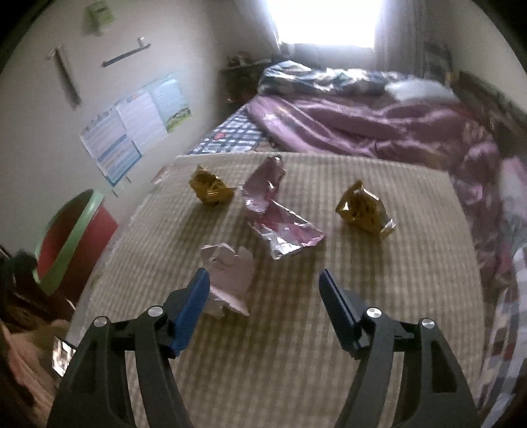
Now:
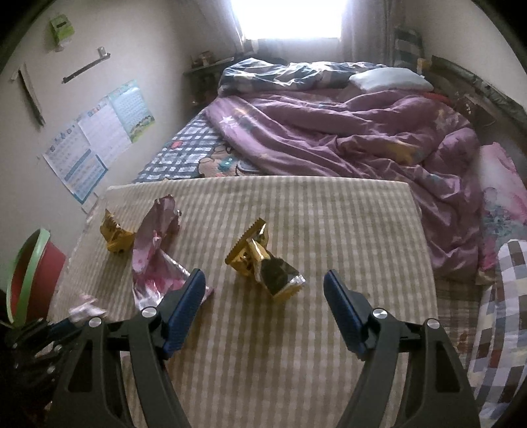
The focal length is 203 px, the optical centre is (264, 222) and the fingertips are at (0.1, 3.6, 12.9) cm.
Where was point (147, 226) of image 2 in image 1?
[255, 178]
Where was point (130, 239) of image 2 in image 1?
[226, 194]
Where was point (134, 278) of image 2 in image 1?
[251, 218]
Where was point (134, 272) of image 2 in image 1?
[253, 212]
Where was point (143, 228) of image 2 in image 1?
[250, 180]
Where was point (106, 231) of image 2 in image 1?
[198, 184]
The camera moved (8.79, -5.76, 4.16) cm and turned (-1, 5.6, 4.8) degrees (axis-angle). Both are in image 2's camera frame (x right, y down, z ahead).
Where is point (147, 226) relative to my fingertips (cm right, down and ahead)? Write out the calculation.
Match in image 1: (255, 178)
Lens distortion: too large to triangulate
Estimated depth ≈ 18.5 cm
Right of the camera ≈ -12.1 cm
Down from the camera ≈ 0.4 cm
Offset = (right, down, depth) - fingertips = (-12.1, 0.4, 18.5) - (0.1, 3.6, 12.9) = (-12.2, -3.2, 5.6) cm
Between the fingers? no
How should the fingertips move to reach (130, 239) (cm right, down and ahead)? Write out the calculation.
Match in image 1: (226, 194)
Lens distortion: too large to triangulate
Estimated depth ≈ 21.1 cm
Right of the camera ≈ -16.5 cm
Down from the camera ≈ 2.2 cm
Offset = (right, down, depth) - fingertips = (-16.5, 2.2, 21.1) - (0.1, 3.6, 12.9) = (-16.6, -1.4, 8.2) cm
Between the fingers? no
